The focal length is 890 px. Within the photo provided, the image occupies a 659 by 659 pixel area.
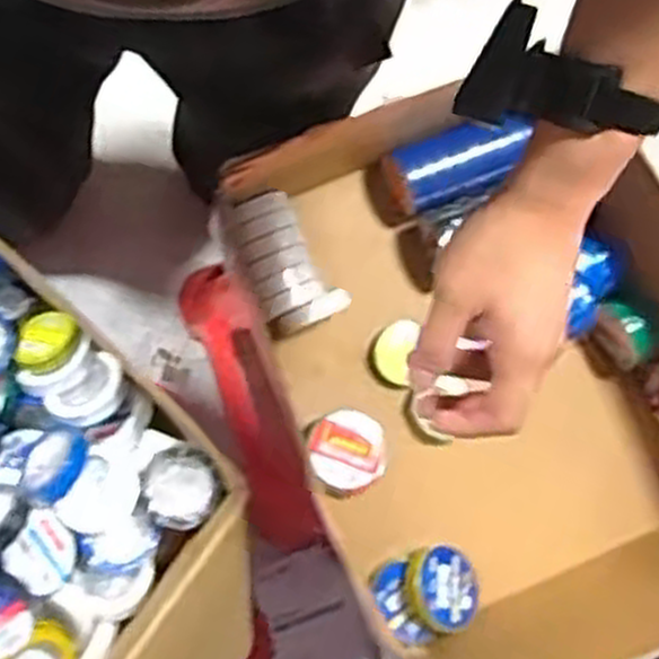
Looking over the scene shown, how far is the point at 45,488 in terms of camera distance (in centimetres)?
75.8

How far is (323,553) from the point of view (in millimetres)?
1426

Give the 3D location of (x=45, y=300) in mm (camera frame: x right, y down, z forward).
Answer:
(-272, -28, 842)

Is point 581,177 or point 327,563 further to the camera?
point 327,563

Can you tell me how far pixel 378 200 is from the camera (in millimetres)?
955

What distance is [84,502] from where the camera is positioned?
31.45 inches

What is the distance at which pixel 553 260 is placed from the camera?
0.504 m

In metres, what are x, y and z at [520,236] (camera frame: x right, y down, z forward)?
(0.100, -0.053, 0.501)

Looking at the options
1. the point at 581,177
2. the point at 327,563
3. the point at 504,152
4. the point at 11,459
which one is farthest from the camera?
the point at 327,563

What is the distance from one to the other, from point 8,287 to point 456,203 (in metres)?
0.444

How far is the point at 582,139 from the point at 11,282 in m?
0.543

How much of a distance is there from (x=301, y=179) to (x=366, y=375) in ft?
0.673

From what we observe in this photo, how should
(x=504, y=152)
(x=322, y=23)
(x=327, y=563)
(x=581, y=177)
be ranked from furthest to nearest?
(x=327, y=563), (x=504, y=152), (x=322, y=23), (x=581, y=177)

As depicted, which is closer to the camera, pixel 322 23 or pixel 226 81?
pixel 322 23

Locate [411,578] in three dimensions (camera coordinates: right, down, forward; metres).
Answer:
(0.066, 0.216, 0.904)

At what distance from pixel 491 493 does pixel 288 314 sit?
0.877 feet

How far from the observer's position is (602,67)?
464 mm

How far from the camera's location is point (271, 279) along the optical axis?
85.5cm

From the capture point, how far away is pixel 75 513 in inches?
31.16

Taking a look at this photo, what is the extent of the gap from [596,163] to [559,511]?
0.528 meters

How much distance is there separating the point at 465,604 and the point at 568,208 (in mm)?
508

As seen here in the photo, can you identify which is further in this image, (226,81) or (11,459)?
(11,459)

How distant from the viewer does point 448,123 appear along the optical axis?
897 mm
